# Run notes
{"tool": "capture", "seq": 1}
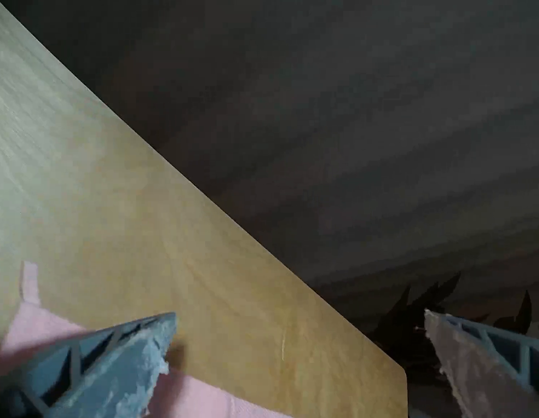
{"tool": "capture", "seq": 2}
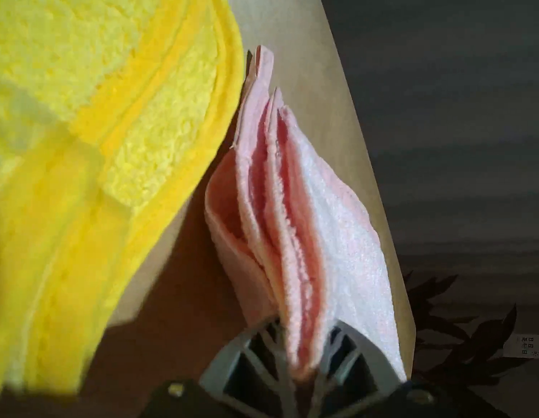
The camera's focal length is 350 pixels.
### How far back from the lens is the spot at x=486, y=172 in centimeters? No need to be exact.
89

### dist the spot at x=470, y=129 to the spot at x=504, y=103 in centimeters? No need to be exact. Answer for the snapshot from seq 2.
10

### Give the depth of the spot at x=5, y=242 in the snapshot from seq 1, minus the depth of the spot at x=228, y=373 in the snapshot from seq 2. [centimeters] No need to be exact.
10

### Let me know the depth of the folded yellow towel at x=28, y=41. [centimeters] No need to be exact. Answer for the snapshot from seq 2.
7

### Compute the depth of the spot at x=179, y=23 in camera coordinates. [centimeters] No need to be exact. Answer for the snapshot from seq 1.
75

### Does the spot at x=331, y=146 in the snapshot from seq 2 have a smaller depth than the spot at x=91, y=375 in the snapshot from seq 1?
No.

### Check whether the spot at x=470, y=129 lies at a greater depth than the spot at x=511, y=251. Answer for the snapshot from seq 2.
No.

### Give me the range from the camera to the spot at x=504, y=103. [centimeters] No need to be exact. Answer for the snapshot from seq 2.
76

